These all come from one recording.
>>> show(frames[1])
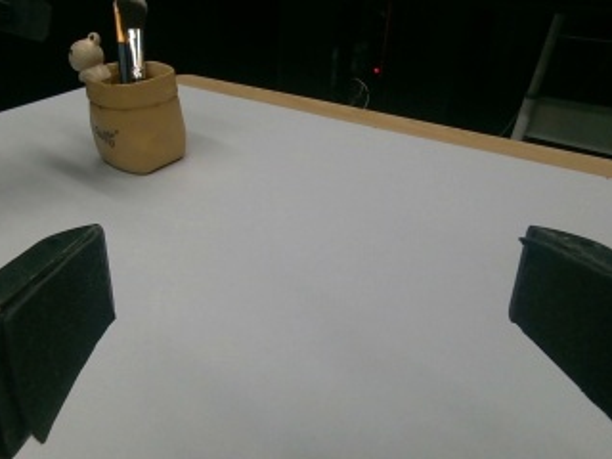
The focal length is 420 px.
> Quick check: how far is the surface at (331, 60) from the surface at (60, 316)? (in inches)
The vector from the surface at (331, 60) to the surface at (60, 316) has a length of 65.0 inches.
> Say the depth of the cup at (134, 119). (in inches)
Relative to the camera, the cup at (134, 119) sits at a depth of 12.6 inches.
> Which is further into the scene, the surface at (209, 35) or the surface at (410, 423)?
In terms of distance to the camera, between the surface at (209, 35) and the surface at (410, 423) the larger belongs to the surface at (209, 35).
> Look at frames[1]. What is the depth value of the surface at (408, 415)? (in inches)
The surface at (408, 415) is at a depth of 6.9 inches.
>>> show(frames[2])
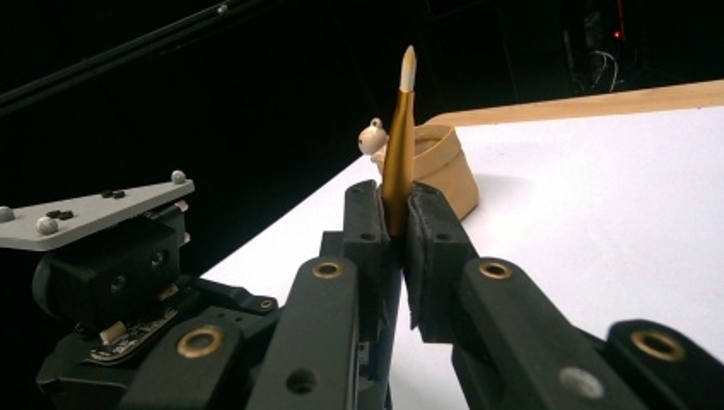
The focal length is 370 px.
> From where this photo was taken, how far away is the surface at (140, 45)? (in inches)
Seen from the camera, the surface at (140, 45) lies at a depth of 36.2 inches.
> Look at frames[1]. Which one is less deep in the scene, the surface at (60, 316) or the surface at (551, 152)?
Between the surface at (551, 152) and the surface at (60, 316), the nearer to the camera turns out to be the surface at (60, 316).
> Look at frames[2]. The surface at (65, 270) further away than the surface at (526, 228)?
no
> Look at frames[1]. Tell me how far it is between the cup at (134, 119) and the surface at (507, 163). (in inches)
Measured point to point, the cup at (134, 119) and the surface at (507, 163) are 12.3 inches apart.
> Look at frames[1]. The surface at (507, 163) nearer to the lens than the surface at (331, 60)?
yes
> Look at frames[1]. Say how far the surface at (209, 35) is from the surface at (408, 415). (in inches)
In the real scene, the surface at (209, 35) and the surface at (408, 415) are separated by 62.2 inches, point to point.
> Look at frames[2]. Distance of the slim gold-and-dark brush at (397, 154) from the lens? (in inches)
The slim gold-and-dark brush at (397, 154) is at a depth of 3.8 inches.
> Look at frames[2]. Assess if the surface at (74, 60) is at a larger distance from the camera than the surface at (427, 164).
yes
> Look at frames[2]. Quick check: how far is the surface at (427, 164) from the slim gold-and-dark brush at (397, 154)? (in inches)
The direct distance between the surface at (427, 164) and the slim gold-and-dark brush at (397, 154) works out to 8.1 inches.
